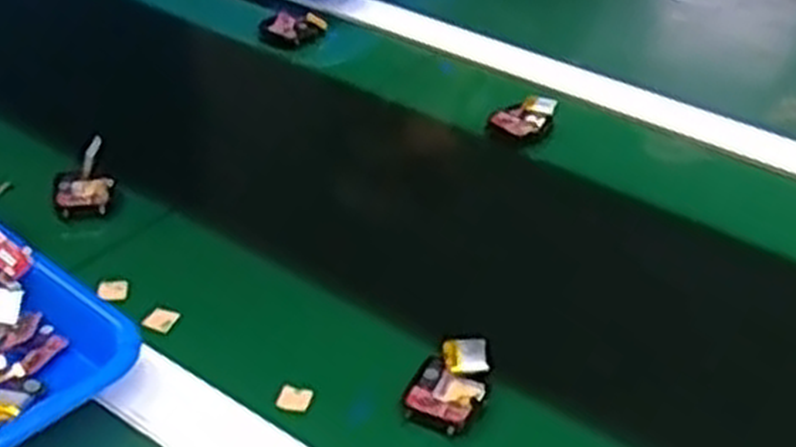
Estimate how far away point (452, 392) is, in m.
0.511
